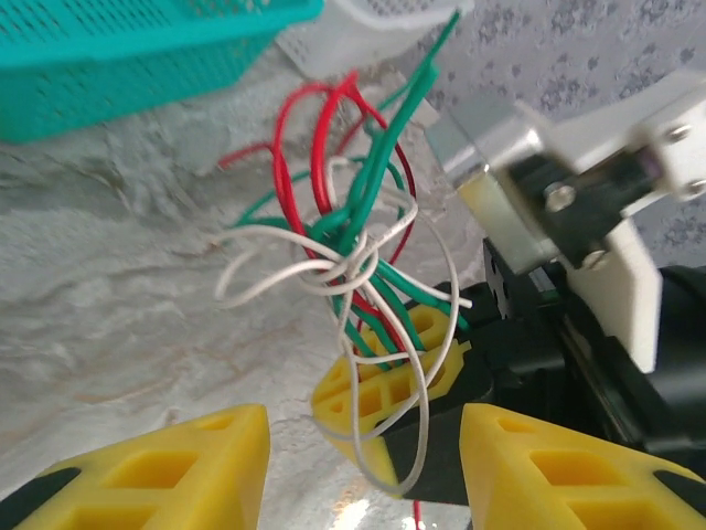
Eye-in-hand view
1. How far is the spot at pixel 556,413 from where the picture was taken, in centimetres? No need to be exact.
Approx. 13 centimetres.
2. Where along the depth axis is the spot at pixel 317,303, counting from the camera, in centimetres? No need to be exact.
Approx. 33 centimetres.
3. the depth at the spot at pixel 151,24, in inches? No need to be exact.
Approx. 15 inches.
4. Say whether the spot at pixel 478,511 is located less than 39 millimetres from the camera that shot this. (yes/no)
No.
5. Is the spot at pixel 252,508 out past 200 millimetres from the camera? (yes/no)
No.
